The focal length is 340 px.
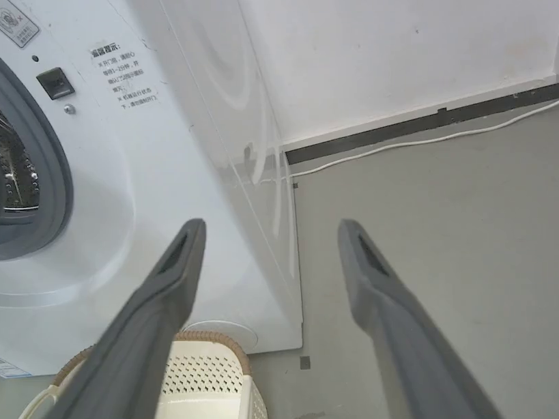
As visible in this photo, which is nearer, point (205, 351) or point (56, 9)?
point (56, 9)

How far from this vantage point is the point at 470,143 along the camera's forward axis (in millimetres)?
782

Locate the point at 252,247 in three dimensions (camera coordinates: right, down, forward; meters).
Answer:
(-0.030, 0.040, 0.361)

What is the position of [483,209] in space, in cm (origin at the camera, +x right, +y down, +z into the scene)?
(38.4, 0.0, 64.4)

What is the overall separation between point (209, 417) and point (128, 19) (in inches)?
20.44

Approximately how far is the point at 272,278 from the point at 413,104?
60.7cm

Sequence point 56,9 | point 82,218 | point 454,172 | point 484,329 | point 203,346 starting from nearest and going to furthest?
point 56,9 → point 82,218 → point 203,346 → point 484,329 → point 454,172

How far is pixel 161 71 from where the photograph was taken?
23.6 cm

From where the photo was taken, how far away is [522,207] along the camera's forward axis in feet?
2.049

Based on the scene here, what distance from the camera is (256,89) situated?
61.3 cm

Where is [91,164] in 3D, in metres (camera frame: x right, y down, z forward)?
(-0.181, -0.043, 0.309)

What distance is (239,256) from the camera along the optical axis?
36.5cm

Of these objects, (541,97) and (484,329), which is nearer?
(484,329)

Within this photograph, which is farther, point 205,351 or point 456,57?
point 456,57

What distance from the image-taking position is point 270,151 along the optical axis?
2.049ft

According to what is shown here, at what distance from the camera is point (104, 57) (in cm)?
22.7

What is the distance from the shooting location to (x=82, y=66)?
230 millimetres

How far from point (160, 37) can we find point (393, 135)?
71.4 centimetres

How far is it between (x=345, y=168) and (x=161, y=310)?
811 millimetres

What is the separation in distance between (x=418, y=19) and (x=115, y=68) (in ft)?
2.219

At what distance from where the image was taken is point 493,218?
2.050 ft

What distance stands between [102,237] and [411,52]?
71.3 cm

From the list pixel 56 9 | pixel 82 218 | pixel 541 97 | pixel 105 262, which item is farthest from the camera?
pixel 541 97
